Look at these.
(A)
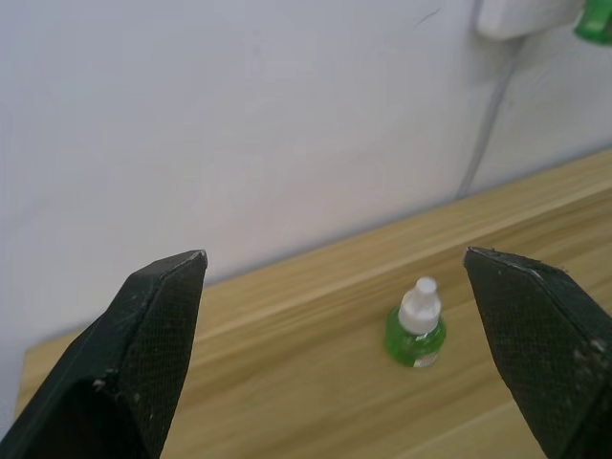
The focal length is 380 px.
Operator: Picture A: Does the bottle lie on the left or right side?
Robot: right
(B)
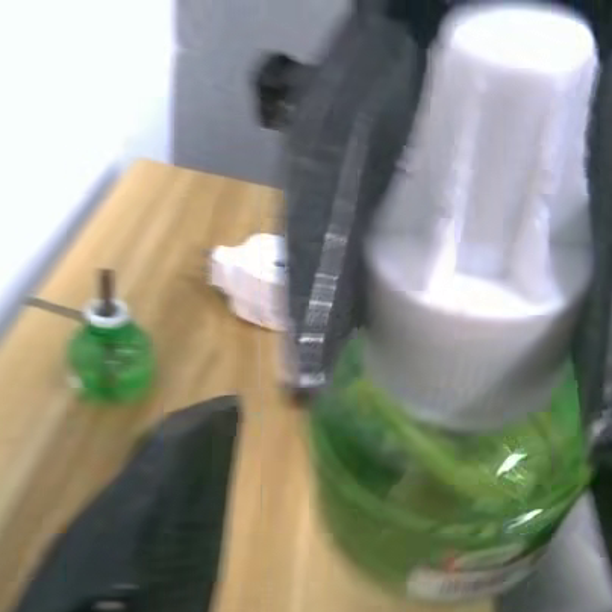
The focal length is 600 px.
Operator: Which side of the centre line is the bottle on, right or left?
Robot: left
